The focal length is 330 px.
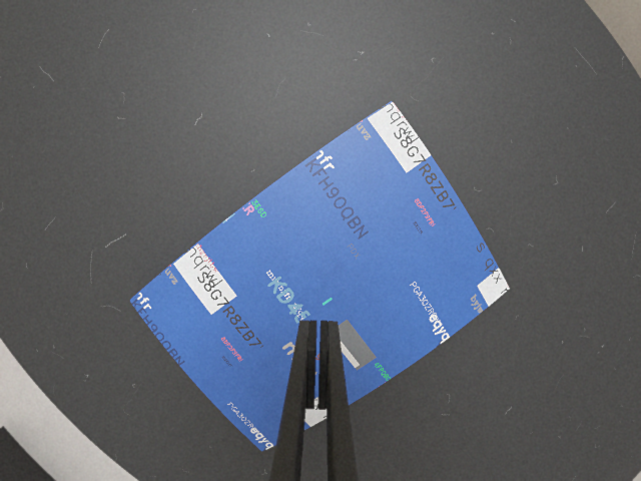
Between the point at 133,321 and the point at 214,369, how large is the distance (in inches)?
2.90

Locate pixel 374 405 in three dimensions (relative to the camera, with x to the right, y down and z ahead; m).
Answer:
(0.039, 0.120, 0.220)

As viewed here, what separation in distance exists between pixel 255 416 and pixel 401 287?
12.9 centimetres

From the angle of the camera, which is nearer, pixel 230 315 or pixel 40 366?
pixel 230 315

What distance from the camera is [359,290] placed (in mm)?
191

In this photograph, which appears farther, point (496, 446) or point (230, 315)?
point (496, 446)

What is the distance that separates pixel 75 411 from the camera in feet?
0.72

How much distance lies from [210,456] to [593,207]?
376 mm

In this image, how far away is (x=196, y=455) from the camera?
0.22 m

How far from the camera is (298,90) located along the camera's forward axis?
19.5 cm

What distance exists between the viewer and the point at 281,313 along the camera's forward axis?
0.19 m

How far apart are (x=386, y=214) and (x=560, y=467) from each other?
1.166 ft

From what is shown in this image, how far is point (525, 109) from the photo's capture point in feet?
0.65

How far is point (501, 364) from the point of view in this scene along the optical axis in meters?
0.22

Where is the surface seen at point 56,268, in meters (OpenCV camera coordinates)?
(-0.210, 0.022, 0.205)

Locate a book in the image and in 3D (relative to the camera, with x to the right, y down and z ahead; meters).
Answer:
(326, 261), at (0.003, 0.012, 0.189)

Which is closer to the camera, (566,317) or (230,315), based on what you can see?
(230,315)

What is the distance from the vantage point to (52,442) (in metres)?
1.17
